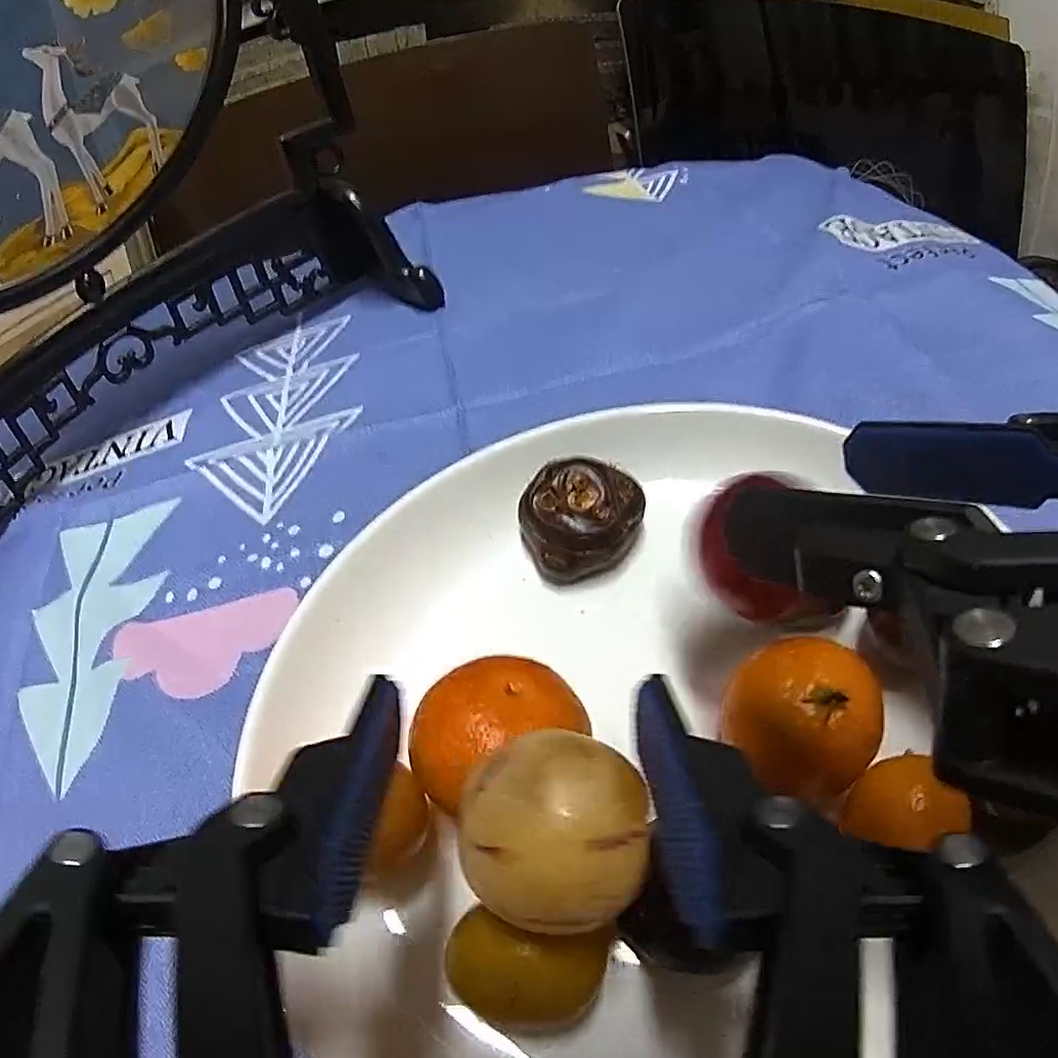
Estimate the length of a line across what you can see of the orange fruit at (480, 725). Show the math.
Real span: about 4.4 cm
Endpoints: (410, 768), (561, 677)
Span in pixels = sqrt((561 - 410)^2 + (768 - 677)^2) = 176 px
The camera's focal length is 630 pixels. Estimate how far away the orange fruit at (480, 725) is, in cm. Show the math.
Depth = focal length * real span / span in pixels = 630 * 4.4 / 176 = 15.8 cm
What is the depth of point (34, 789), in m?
0.19
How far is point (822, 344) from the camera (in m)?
0.29
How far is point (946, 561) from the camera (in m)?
0.07
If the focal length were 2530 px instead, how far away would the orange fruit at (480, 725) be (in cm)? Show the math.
Depth = focal length * real span / span in pixels = 2530 * 4.4 / 176 = 63.2 cm
